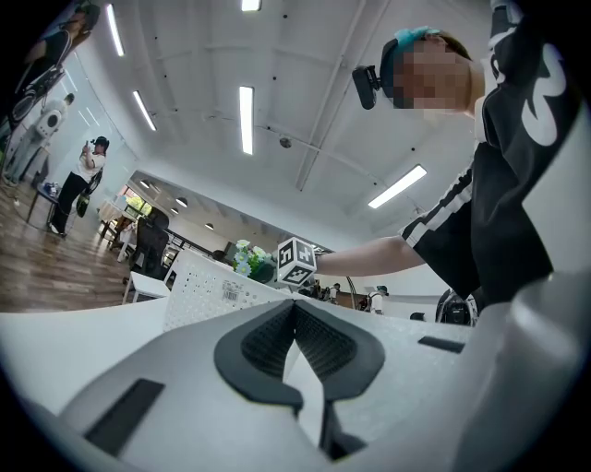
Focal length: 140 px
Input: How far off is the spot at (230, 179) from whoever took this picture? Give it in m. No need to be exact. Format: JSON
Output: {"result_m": 3.34}
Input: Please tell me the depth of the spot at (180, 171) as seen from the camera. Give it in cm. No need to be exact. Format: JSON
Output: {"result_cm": 312}
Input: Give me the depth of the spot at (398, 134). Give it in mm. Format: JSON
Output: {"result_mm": 1591}
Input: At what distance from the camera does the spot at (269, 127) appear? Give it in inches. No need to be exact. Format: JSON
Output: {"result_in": 97}
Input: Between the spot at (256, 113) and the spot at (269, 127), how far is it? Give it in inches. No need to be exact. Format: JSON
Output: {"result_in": 15}
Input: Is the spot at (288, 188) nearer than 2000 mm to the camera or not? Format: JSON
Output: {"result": false}
